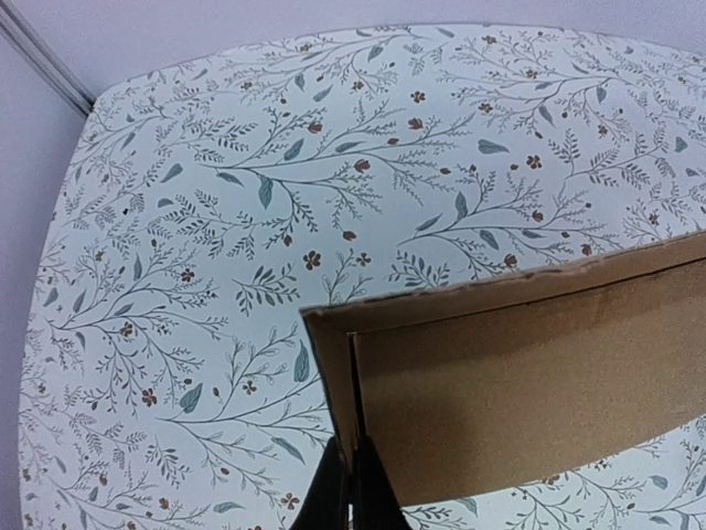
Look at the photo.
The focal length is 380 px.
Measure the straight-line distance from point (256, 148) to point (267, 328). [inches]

~7.7 inches

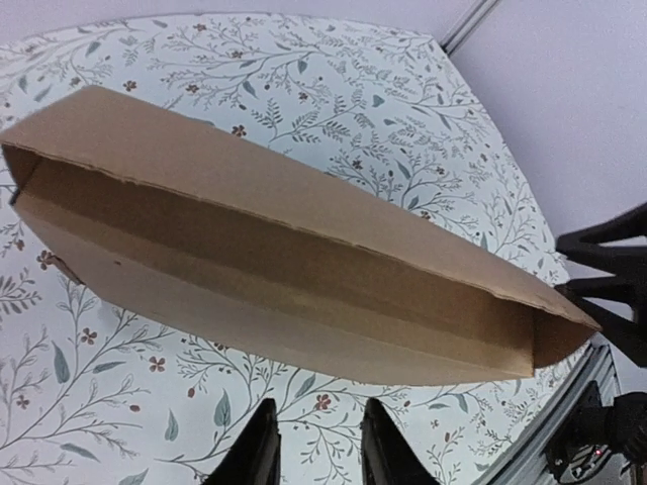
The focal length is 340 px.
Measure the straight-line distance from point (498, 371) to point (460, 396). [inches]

~9.1 inches

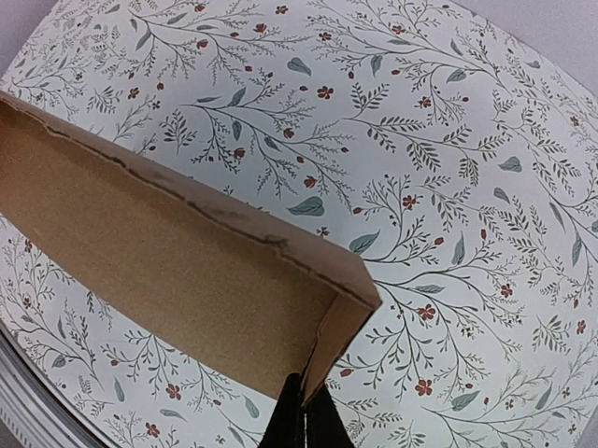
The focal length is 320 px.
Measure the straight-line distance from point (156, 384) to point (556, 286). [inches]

~17.4 inches

